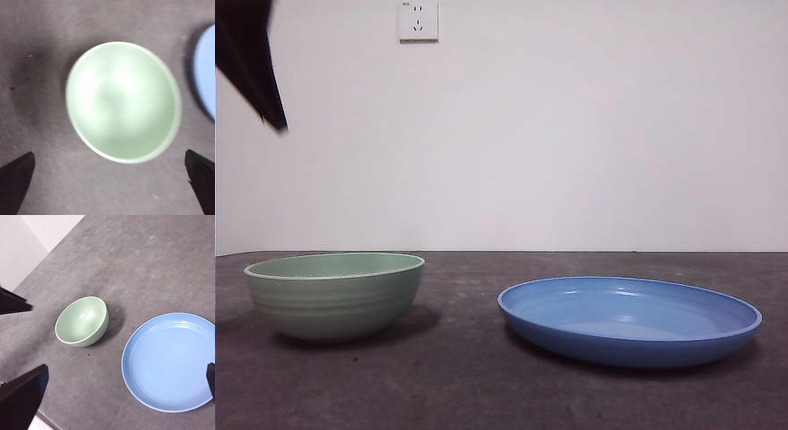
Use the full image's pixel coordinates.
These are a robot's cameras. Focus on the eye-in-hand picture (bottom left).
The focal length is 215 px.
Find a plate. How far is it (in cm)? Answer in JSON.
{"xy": [176, 360], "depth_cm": 41.6}
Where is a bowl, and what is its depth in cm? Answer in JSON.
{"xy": [81, 322], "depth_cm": 57.8}
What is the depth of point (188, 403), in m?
0.360
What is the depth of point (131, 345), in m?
0.454
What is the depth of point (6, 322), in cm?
70.9
